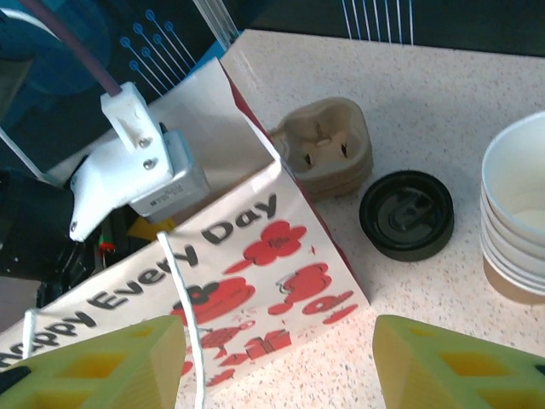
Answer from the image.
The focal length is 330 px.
**Is pixel (240, 84) farther from the camera than the loose black lid located at (406, 213), or is it the other way around? Reply in plain English.**
My answer is pixel (240, 84).

**How far off is the bag located at (255, 247) from whoever took this picture, in m? Reply in plain English.**
That's 0.196 m.

**How far does the bag located at (255, 247) sit from pixel (11, 178), in m? Reply in plain English.**
Somewhere around 0.137 m.

**Which sits in front relative to the camera, pixel (219, 227) or pixel (402, 285)? Reply in plain English.**
Pixel (219, 227) sits closer.

**Quick one: depth of pixel (381, 104), in m? Reply in plain English.**
0.481 m from the camera.

